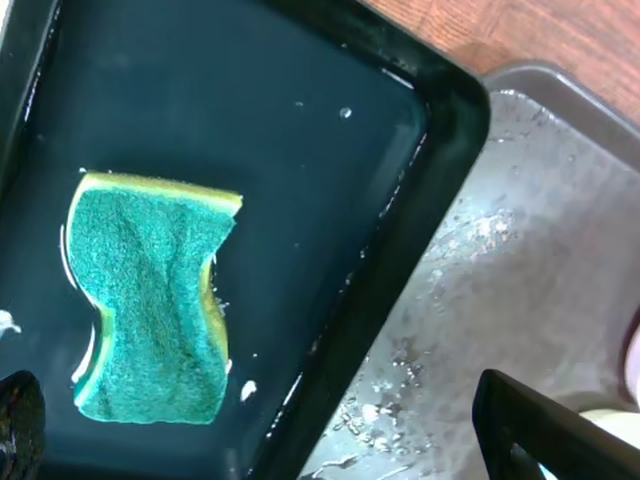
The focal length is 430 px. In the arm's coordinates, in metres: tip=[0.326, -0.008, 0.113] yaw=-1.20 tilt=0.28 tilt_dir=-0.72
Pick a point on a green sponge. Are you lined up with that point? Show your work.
Green sponge: at (150, 224)
Going straight down, the gripper lands at: (201, 250)
Gap right in the picture: about -0.020 m
Gap up in the picture: about 0.012 m
Picture right, in the arm's axes = (cos(yaw), sin(yaw)) = (cos(-1.20), sin(-1.20)) = (0.362, -0.932)
Picture up, in the arm's axes = (-sin(yaw), cos(yaw)) = (0.932, 0.362)
Move = gap right * picture right + gap up * picture up = -0.020 * (0.362, -0.932) + 0.012 * (0.932, 0.362) = (0.004, 0.023) m
New position = tip + move = (0.326, -0.008) + (0.004, 0.023) = (0.330, 0.015) m
Length of the move = sqrt(0.004^2 + 0.023^2) = 0.023 m
Lined up (within 0.02 m)? 0.023 >= 0.02, so no
